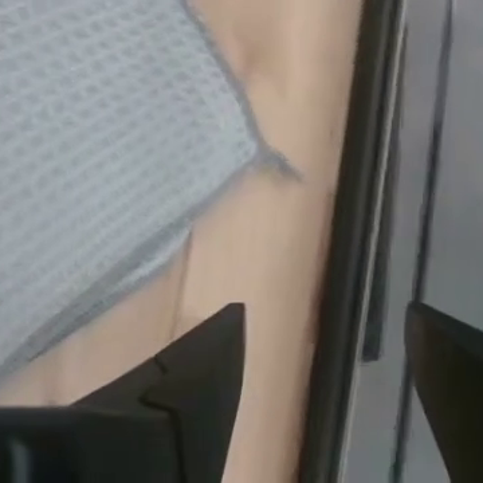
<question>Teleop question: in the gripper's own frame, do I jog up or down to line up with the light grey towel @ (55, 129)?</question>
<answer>up</answer>
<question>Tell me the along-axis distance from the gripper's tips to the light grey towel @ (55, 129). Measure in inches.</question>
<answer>3.3 in</answer>
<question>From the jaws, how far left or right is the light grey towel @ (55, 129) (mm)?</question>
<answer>left 103 mm</answer>
